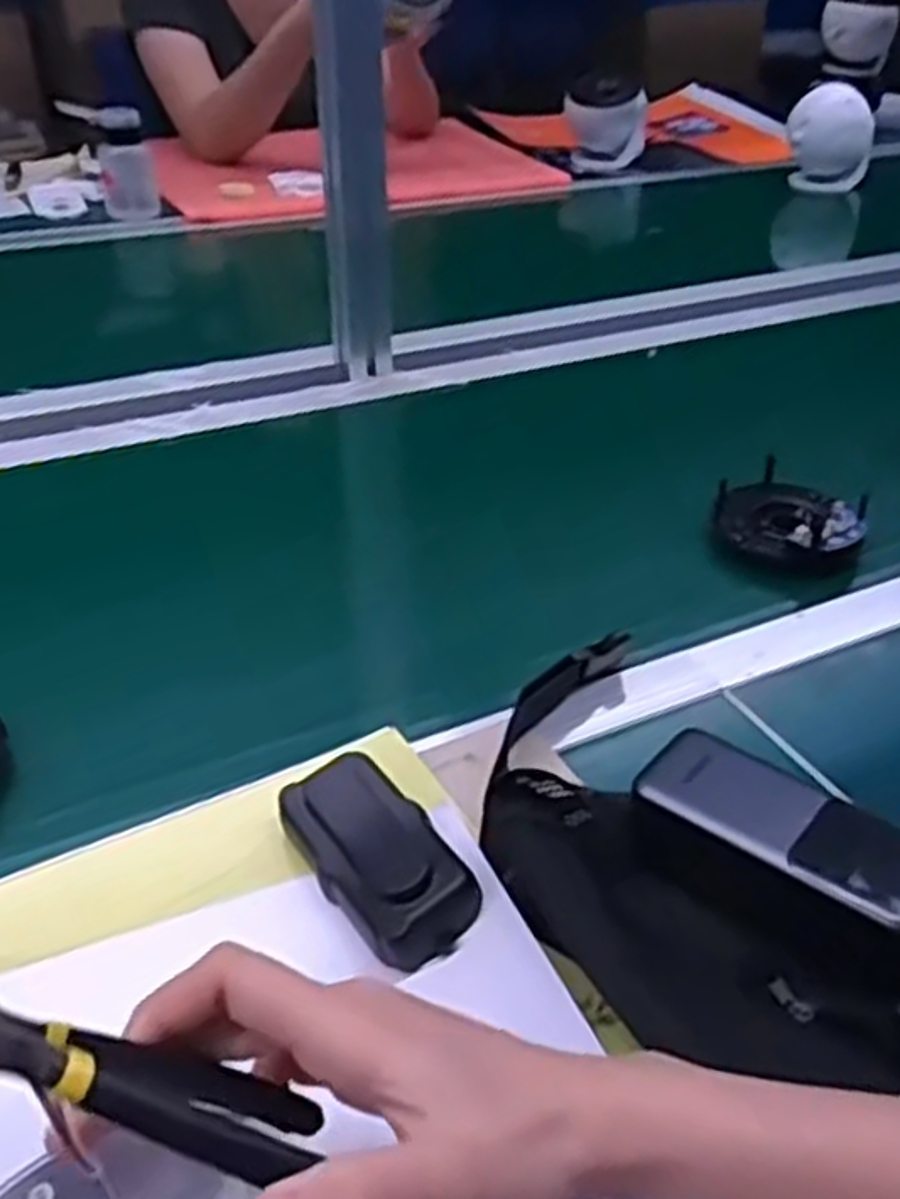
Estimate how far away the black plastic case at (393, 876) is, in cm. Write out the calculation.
Edge pixels: (311, 772), (451, 951)
Real span: about 9.9 cm
Apparent span = sqrt((451 - 311)^2 + (951 - 772)^2) = 227 px
Focal length: about 1100 px
Depth = focal length * real span / apparent span = 1100 * 9.9 / 227 = 48.0 cm
